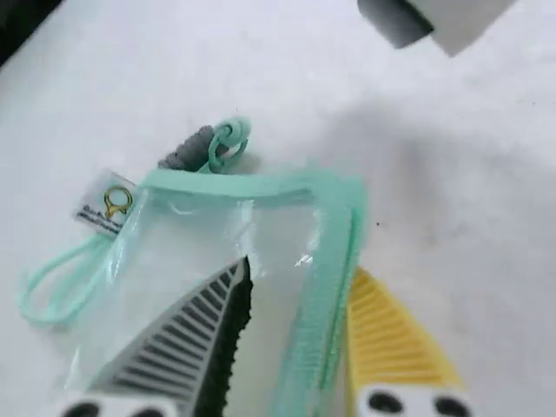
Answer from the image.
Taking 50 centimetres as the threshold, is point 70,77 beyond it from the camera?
no
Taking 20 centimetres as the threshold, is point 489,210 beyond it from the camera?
no
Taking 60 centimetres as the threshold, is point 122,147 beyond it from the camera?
no
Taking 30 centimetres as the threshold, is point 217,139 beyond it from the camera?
no
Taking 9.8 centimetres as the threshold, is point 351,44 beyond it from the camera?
yes
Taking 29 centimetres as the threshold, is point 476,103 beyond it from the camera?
no
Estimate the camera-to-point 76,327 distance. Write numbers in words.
twenty centimetres
